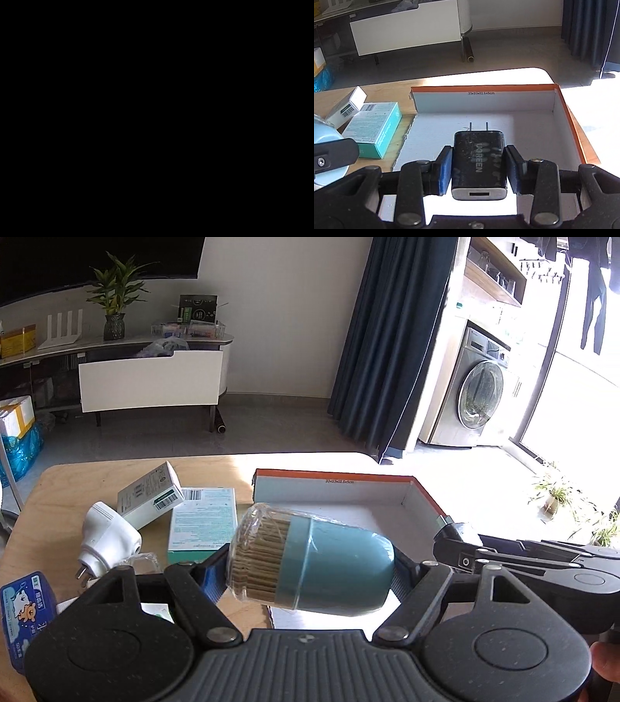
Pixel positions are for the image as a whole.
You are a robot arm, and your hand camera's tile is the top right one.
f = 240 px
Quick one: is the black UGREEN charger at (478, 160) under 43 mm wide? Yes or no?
Yes.

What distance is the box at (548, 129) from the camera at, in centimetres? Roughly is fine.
31 cm.

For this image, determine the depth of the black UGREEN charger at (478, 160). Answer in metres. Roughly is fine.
0.12 m.

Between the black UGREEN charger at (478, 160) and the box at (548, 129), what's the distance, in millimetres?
219 mm.

